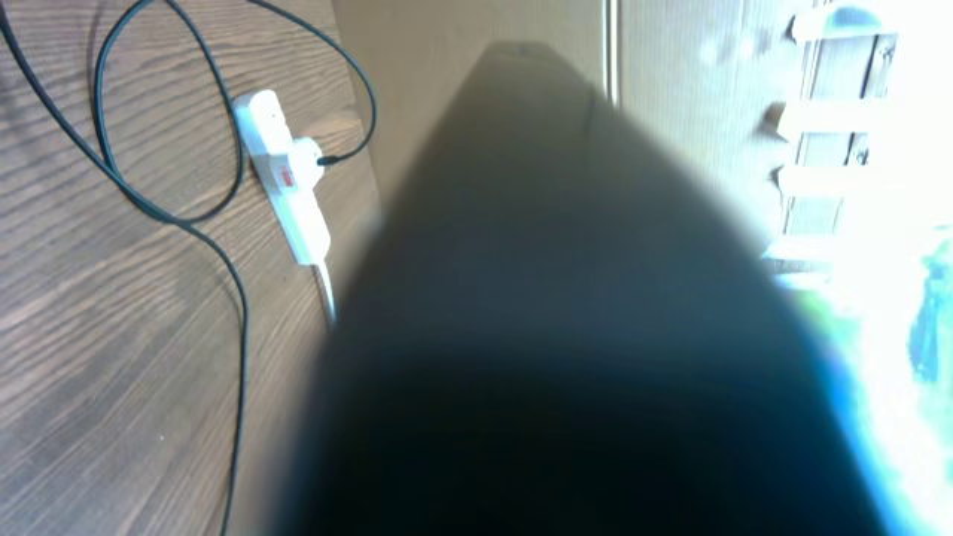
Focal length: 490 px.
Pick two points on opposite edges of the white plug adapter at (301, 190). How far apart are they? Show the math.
Actual size ≈ 20.1 cm
Opposite edges: (258, 93), (328, 249)
Size in pixels = √((328 − 258)² + (249 − 93)²) = 171 px
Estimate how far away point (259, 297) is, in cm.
51.5
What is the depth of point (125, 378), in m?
0.346
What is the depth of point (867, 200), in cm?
85.5
